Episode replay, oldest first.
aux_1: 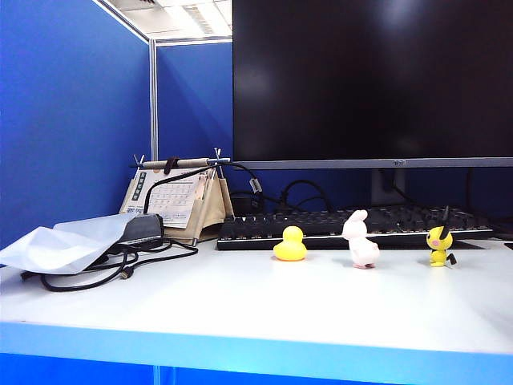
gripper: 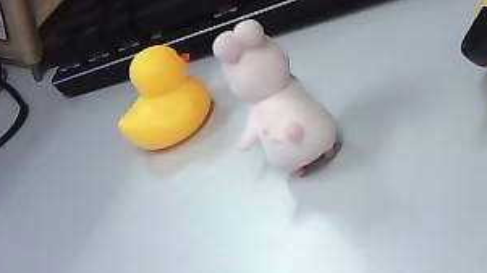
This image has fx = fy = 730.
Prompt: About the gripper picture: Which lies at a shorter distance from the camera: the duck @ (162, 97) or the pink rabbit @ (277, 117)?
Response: The pink rabbit

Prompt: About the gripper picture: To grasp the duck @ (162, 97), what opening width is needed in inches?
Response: 1.8 inches

